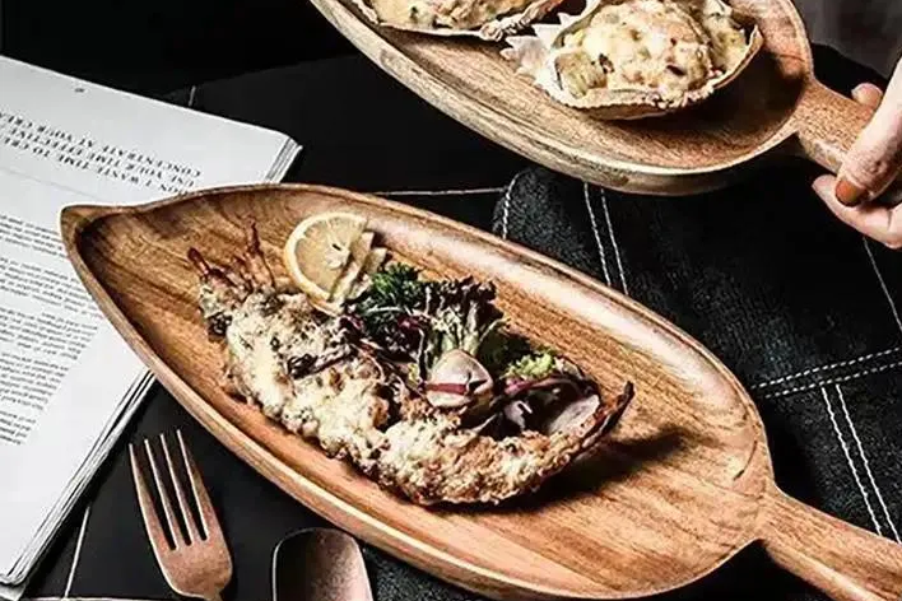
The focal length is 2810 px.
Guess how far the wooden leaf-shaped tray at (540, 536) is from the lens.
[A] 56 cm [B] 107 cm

B

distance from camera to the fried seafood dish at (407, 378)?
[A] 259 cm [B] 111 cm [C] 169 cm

B

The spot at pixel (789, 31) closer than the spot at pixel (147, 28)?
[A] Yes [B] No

A

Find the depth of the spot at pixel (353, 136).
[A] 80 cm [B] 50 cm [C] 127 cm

C

